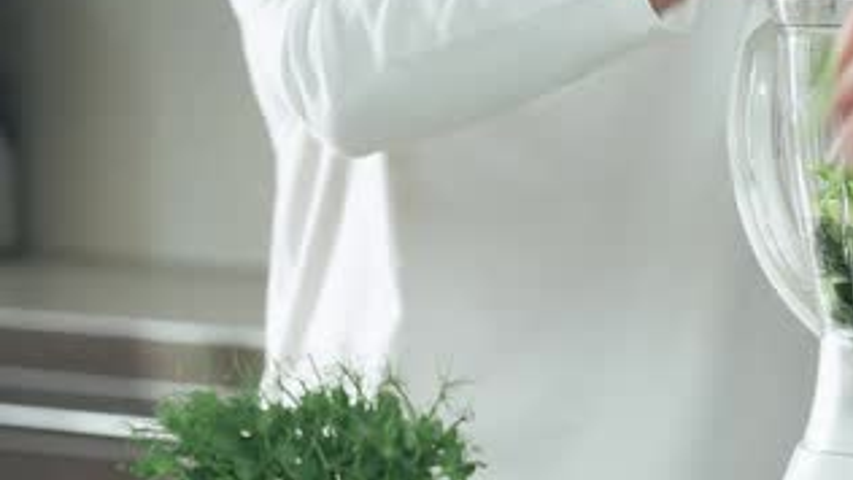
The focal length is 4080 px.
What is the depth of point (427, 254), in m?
2.67
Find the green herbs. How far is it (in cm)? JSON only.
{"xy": [309, 470], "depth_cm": 192.3}
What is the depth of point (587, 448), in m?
2.64
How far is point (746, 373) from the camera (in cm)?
267.4
